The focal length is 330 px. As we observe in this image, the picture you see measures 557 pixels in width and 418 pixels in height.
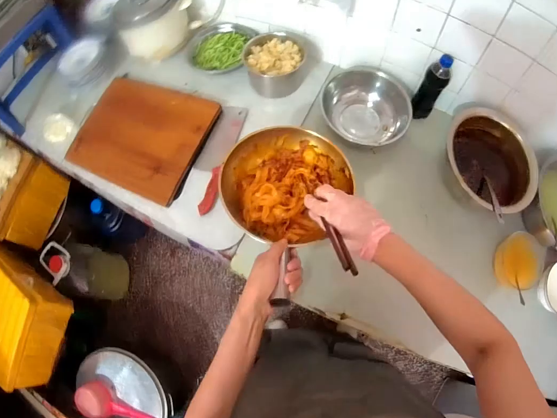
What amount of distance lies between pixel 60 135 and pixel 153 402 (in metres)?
0.917

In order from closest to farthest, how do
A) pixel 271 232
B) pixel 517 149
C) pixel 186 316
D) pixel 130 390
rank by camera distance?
pixel 271 232 < pixel 517 149 < pixel 130 390 < pixel 186 316

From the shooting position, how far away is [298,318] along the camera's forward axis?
4.430 feet

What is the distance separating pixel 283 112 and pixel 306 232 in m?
0.478

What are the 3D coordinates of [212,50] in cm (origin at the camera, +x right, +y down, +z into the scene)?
(-19.5, -45.6, 86.3)

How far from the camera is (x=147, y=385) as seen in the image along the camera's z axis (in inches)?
37.92

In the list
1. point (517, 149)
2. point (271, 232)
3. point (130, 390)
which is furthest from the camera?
point (130, 390)

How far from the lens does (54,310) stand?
0.855 metres

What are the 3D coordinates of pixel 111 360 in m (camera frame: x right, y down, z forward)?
(-0.629, 0.568, 1.027)

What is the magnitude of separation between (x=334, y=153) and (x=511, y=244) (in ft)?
1.559

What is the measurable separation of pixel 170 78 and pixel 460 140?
79.7 cm

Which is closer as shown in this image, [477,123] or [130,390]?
[477,123]

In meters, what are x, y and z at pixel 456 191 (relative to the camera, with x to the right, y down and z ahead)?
(0.429, -0.041, 0.712)

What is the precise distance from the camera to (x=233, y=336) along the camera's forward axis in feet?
1.408

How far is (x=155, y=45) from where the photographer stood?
2.667ft

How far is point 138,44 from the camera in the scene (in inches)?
32.06

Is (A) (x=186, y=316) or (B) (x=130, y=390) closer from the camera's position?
(B) (x=130, y=390)

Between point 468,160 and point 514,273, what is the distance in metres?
0.299

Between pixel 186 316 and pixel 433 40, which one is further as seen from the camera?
pixel 186 316

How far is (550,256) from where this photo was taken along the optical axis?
59.6cm

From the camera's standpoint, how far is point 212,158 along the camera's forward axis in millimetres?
785

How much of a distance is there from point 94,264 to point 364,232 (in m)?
1.157

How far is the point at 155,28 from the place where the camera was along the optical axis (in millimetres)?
770
